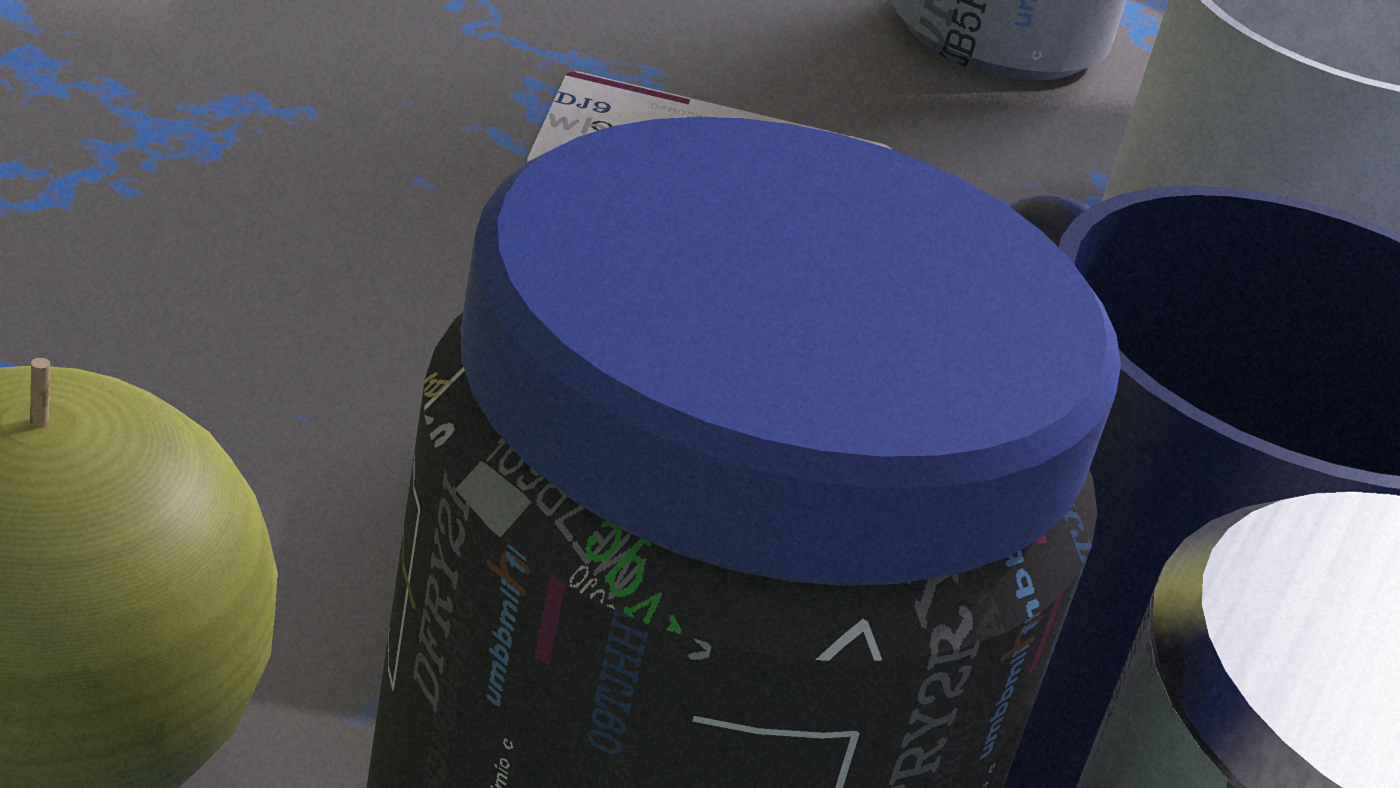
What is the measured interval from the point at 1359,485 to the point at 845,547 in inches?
5.03

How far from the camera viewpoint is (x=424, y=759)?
231 mm

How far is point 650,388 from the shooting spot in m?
0.197

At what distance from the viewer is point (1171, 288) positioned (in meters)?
0.373

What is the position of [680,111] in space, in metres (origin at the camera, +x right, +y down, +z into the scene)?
(-0.005, -0.072, 0.562)

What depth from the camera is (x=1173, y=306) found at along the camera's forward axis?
0.376 meters

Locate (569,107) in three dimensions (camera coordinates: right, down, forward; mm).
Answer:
(-33, -72, 552)

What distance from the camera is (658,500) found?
0.198 meters

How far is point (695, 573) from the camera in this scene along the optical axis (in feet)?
0.665

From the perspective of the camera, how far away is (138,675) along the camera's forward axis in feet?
0.983

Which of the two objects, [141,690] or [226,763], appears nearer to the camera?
[141,690]

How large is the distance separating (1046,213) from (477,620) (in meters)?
0.191

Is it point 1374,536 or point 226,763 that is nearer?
point 1374,536

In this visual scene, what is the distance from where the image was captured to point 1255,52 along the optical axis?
0.470 m

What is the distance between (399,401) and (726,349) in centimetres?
24.2

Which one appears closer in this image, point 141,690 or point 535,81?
point 141,690
